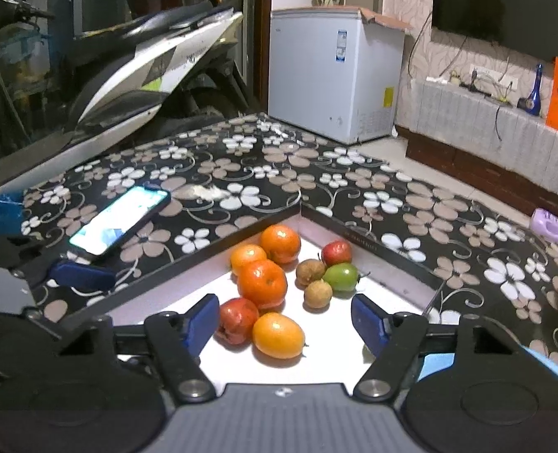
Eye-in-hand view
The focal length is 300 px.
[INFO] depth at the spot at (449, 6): 5 ft
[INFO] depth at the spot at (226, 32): 4 ft
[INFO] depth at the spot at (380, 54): 5 ft
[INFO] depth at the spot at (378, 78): 6 ft
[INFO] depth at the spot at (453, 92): 4 ft
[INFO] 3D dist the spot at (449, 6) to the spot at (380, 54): 2 ft
